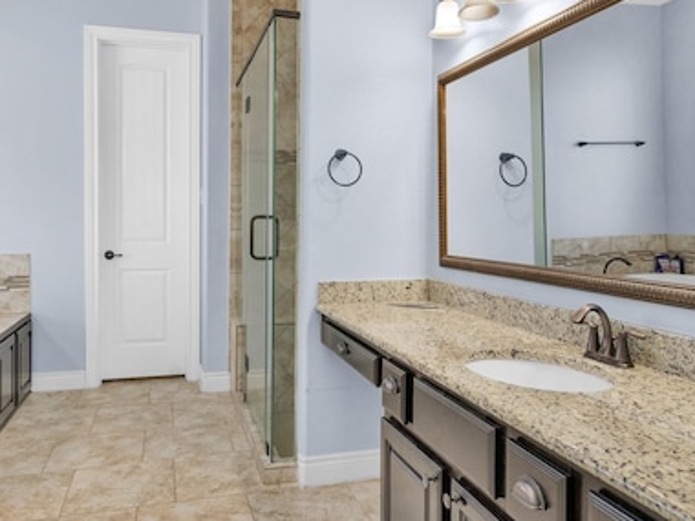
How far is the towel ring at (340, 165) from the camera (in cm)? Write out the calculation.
Endpoints: (343, 148), (343, 187)
Physical size ≈ 17.6 cm
Apparent size = 187 − 148 = 39 px
Focal length ≈ 580 px
Depth = focal length × physical size / apparent size = 580 × 17.6 / 39 = 261.7 cm
